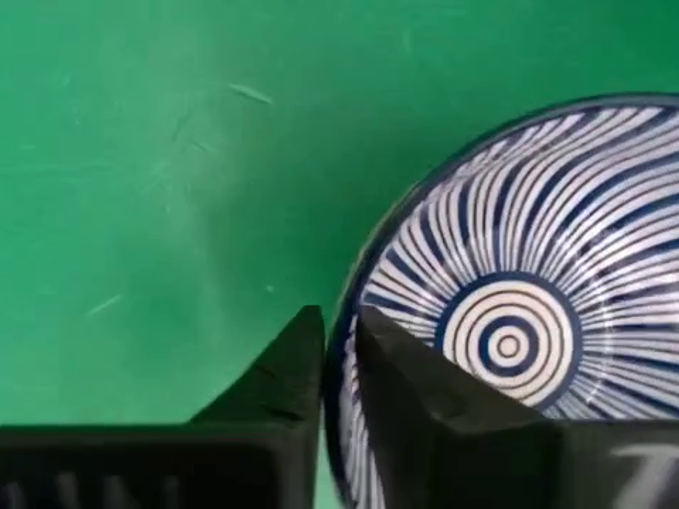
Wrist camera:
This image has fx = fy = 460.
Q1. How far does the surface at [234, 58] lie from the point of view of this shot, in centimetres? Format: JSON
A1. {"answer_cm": 13.6}

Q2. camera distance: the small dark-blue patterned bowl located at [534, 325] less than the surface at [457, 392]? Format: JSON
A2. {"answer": false}

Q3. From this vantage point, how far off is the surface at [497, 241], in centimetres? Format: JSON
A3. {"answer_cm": 12.1}

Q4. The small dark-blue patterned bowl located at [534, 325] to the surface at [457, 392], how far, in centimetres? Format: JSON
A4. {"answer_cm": 6.9}

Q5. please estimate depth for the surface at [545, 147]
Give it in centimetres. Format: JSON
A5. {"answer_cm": 11.5}

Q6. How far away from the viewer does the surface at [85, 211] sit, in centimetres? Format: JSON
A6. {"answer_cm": 13.1}

